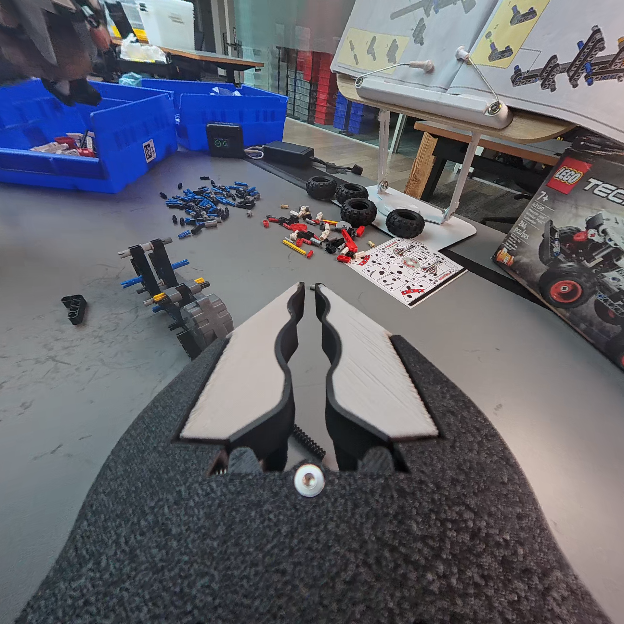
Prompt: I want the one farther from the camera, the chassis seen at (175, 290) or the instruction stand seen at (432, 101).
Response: instruction stand

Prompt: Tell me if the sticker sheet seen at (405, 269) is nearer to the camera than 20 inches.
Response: yes

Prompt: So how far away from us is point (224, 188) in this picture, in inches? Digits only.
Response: 17.7

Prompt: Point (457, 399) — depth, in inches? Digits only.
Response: 2.9

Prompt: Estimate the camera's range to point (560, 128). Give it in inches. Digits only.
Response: 10.1

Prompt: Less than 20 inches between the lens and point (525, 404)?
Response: yes

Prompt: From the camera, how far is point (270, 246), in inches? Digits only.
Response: 13.5

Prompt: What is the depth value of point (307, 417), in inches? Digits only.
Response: 7.3

